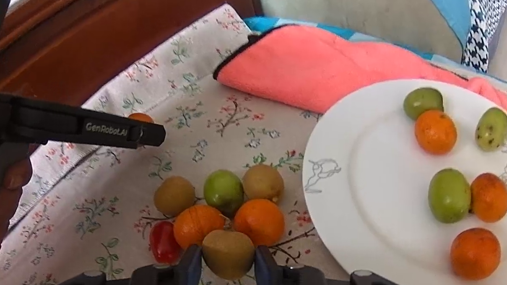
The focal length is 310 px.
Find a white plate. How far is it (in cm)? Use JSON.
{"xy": [369, 186], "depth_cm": 19.4}
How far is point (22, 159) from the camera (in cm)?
17.0
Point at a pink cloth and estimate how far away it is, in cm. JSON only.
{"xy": [331, 73], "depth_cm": 25.8}
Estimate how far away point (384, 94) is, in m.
0.234
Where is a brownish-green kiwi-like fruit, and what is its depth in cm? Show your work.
Location: (228, 253)
Edge pixels: (220, 277), (233, 230)
Size in the image = √((233 − 220)² + (277 − 230)²) = 49 px
True size ≈ 2.2 cm
Depth = focal length × true size ÷ size in the image = 310 × 2.2 ÷ 49 = 13.9 cm
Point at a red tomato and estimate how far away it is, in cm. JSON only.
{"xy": [165, 242], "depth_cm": 20.0}
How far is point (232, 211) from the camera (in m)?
0.205
